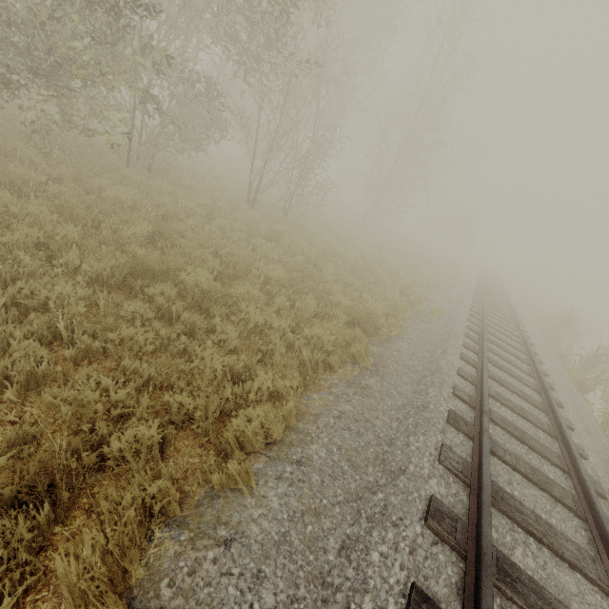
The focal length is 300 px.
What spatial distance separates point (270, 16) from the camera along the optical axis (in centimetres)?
835

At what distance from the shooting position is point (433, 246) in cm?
3309

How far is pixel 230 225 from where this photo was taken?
10148 millimetres

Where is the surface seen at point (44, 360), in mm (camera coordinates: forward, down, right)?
(3160, 578, -2701)

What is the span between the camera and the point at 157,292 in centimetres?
485

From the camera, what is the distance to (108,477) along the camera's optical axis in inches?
109

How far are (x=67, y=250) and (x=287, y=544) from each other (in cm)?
560

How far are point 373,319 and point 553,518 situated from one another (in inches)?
183

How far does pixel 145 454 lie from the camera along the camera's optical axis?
3107 mm

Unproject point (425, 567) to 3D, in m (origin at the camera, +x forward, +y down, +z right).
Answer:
(2.60, 2.25, 1.04)

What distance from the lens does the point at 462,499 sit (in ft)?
11.3

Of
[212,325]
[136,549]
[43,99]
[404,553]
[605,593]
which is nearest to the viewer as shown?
[136,549]

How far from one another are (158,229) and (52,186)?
2.23 meters

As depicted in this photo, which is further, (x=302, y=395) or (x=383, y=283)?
(x=383, y=283)

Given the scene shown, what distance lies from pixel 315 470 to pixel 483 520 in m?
1.71

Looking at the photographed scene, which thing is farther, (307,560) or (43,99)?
(43,99)

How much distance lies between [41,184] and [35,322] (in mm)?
4953

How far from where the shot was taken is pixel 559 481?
4.56m

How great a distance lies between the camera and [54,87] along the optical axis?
7.47m

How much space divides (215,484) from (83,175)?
331 inches

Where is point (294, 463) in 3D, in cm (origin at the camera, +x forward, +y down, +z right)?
(312, 164, -10)

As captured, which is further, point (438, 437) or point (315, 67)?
point (315, 67)

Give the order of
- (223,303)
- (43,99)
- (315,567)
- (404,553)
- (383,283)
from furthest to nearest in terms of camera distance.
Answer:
1. (383,283)
2. (43,99)
3. (223,303)
4. (404,553)
5. (315,567)
